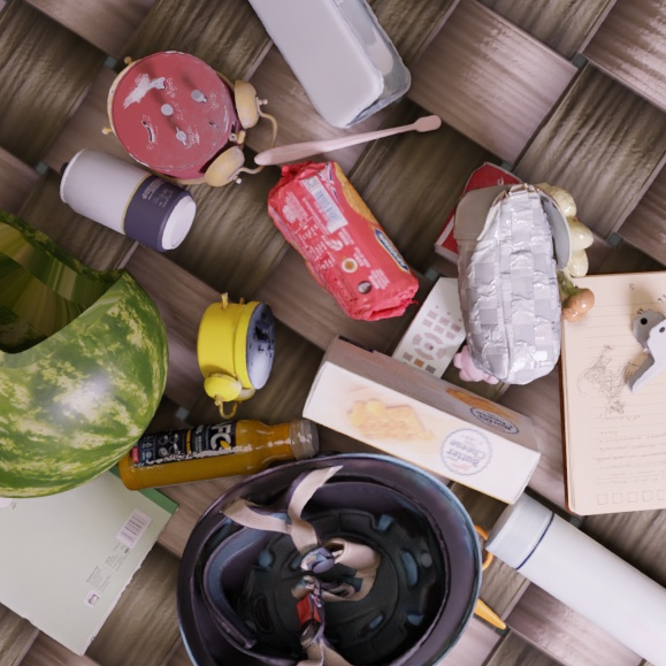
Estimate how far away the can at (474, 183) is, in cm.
99.7
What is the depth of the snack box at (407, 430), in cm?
96.0
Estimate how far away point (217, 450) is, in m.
0.986
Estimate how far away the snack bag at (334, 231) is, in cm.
99.2
